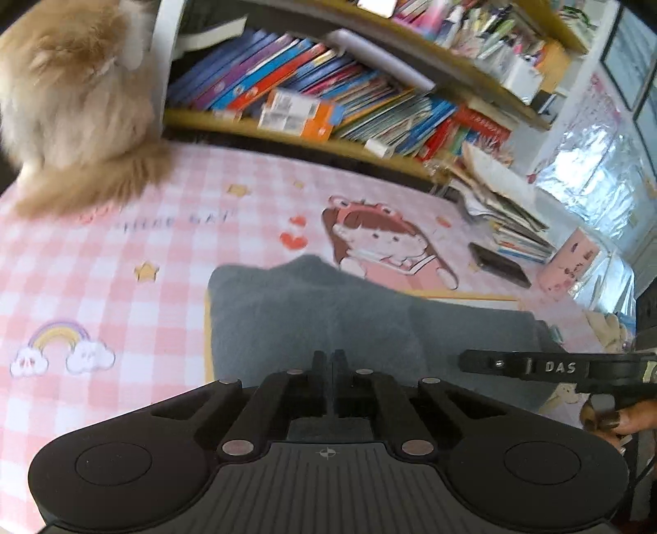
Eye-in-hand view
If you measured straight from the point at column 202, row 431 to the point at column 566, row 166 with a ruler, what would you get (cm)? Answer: 172.2 cm.
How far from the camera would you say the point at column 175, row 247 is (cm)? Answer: 29.8 cm.
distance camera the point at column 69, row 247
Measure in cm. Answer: 23.8 cm.
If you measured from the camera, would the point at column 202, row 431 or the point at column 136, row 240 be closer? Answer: The point at column 202, row 431.
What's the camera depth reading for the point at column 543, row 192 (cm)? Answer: 117.8 cm.
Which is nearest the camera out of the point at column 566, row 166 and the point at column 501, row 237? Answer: The point at column 501, row 237.
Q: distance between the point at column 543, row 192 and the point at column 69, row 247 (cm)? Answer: 167.2 cm.
